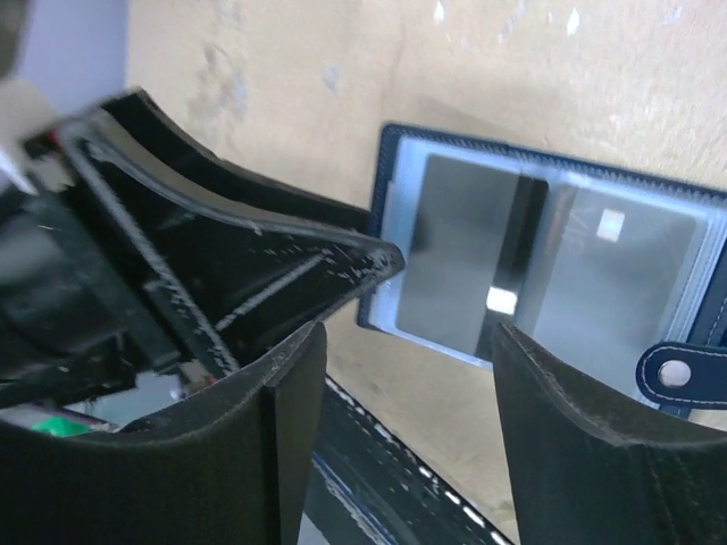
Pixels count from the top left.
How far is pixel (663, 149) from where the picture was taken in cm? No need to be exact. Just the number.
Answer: 17
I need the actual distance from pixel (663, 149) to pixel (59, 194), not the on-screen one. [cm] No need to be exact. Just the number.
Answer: 20
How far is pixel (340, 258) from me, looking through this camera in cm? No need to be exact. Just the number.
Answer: 20
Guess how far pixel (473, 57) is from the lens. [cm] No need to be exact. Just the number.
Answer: 22
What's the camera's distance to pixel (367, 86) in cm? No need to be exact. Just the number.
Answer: 28
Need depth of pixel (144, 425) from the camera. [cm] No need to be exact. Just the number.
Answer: 8
